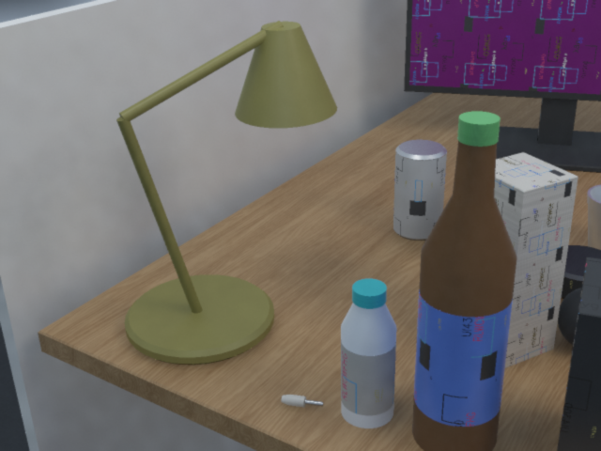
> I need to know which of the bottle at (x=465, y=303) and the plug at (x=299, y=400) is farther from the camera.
My answer is the plug.
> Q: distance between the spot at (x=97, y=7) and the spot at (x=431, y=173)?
Approximately 17.8 inches.
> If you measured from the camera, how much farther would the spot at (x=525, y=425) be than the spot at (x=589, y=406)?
Something like 4.3 inches.
